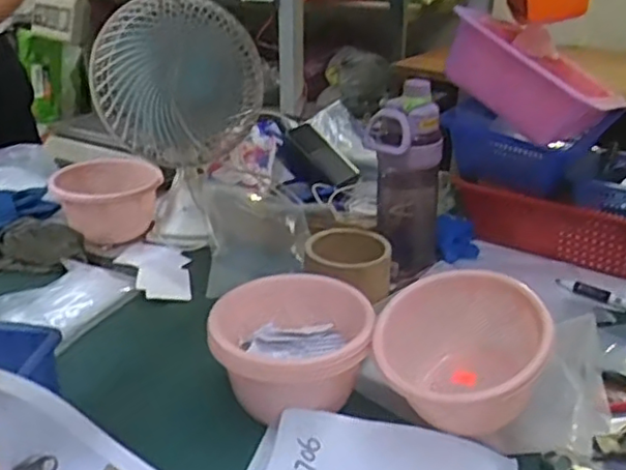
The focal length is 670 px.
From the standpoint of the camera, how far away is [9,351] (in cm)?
65.0

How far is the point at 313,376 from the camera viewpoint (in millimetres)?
593

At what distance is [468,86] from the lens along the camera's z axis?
92.0 cm

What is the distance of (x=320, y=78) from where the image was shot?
2676mm

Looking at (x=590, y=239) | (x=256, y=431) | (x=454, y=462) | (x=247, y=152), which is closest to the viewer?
(x=454, y=462)

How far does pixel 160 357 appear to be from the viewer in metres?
0.729

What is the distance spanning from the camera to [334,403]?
64.5cm

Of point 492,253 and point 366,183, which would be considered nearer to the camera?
point 492,253

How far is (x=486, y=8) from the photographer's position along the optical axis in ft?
3.131

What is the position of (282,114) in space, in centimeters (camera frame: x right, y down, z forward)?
(-5.2, -20.9, 116.5)

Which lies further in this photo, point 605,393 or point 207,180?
point 207,180

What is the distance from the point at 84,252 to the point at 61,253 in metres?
0.029

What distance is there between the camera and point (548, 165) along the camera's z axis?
2.793 ft

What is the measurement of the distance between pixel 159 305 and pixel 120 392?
148 mm

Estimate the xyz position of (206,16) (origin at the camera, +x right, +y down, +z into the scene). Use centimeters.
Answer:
(-13.6, -27.9, 86.3)

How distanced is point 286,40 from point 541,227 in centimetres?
54.1

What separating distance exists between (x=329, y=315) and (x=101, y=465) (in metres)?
0.259

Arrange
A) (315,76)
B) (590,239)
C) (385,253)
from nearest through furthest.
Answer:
(385,253), (590,239), (315,76)

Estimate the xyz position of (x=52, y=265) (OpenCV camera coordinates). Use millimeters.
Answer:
(-337, 39, 887)

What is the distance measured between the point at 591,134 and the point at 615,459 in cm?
52.2

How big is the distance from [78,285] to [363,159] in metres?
0.478

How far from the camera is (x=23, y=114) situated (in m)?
1.392
